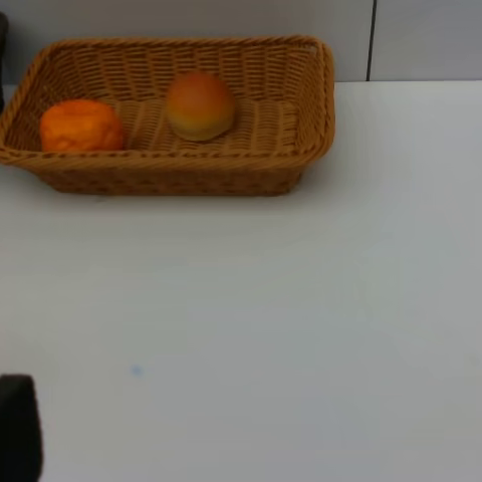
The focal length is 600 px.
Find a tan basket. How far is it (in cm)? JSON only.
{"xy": [278, 77], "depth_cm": 61.9}
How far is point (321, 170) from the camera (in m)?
0.563
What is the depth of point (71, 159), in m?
0.487
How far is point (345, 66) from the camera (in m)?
0.643
